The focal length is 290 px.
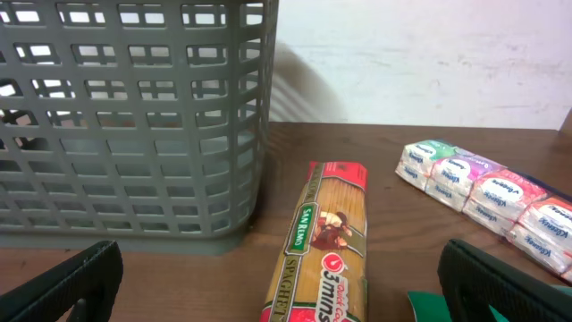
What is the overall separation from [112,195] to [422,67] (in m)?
0.547

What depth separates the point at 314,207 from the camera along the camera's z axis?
325 millimetres

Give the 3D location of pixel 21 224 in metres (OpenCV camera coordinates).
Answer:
(-0.250, 0.061, 0.274)

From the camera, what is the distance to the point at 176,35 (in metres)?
0.168

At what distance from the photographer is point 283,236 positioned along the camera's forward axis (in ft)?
1.095

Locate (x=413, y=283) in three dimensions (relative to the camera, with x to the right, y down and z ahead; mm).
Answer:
(127, 121, 282)

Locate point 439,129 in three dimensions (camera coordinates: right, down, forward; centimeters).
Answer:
(32.2, -6.3, 59.6)

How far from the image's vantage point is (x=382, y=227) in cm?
34.9

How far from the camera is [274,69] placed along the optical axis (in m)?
0.561

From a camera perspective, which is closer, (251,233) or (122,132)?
(122,132)

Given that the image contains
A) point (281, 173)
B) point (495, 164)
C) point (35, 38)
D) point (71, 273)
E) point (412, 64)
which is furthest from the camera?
point (412, 64)

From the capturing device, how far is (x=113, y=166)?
0.225 meters

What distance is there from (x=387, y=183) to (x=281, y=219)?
17.4 centimetres

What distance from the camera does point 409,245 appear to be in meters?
0.323

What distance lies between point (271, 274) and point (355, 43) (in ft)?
1.413

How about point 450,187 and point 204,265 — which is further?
point 450,187

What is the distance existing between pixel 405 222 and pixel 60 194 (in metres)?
0.360

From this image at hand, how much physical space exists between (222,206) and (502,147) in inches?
21.08

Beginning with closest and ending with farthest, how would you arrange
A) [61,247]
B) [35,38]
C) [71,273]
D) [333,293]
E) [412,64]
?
1. [71,273]
2. [35,38]
3. [333,293]
4. [61,247]
5. [412,64]

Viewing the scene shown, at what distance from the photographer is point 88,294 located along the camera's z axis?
79mm

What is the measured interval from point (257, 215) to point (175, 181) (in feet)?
0.496

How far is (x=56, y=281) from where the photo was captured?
0.067 metres

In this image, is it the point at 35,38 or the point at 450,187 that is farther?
the point at 450,187
